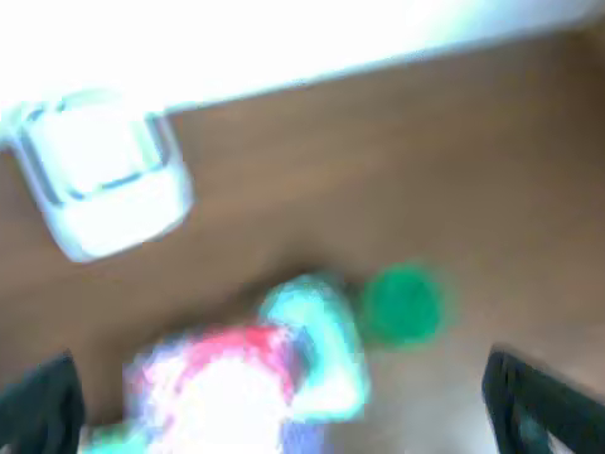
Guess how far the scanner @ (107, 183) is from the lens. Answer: Roughly 33.7 centimetres.
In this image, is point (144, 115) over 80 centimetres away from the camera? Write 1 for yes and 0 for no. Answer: 0
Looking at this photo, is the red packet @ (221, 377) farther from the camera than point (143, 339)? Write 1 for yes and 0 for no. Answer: 0
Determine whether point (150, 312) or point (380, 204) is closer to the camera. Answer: Looks like point (150, 312).
